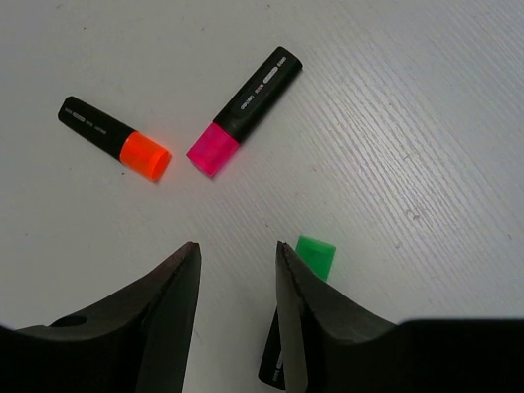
### How far forward until the jaws are level with the green marker seen at 315,259?
A) 233 mm
B) 116 mm
C) 58 mm
D) 29 mm
C

### What lateral offset do the fingertips have to make up to be aligned with the green marker seen at 315,259?
A) 47 mm left
B) 47 mm right
B

